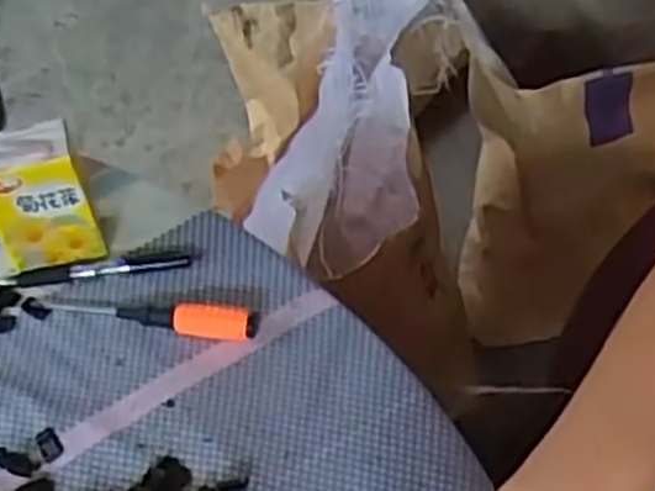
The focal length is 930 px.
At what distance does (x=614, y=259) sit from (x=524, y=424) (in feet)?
1.062

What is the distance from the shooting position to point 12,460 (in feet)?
1.913

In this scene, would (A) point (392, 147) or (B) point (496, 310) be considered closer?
(A) point (392, 147)

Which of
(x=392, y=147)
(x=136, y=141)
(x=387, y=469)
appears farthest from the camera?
(x=136, y=141)

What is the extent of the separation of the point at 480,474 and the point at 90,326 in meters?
0.281

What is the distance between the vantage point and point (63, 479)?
0.577 meters

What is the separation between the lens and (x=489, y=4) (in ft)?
4.260

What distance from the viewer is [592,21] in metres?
1.338

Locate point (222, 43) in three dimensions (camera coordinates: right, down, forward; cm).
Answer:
(-21.2, -40.7, 187.0)

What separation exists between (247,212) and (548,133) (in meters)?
0.448

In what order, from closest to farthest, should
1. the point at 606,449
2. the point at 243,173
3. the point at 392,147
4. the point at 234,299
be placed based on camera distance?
the point at 606,449 → the point at 234,299 → the point at 392,147 → the point at 243,173

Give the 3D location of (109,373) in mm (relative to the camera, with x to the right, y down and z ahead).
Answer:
(-147, 86, 621)

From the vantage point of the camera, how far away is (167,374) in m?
0.620

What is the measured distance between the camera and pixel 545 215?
1207mm

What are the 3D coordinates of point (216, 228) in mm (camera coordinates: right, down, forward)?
(-83, -12, 689)

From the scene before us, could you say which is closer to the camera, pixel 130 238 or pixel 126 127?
pixel 130 238

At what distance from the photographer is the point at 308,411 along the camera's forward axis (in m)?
0.598

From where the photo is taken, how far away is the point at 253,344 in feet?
2.059

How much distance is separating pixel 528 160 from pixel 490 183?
365 mm

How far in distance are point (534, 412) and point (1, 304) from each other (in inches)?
19.71

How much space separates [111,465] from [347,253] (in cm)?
57.4

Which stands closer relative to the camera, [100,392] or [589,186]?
[100,392]

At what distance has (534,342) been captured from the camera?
1526mm
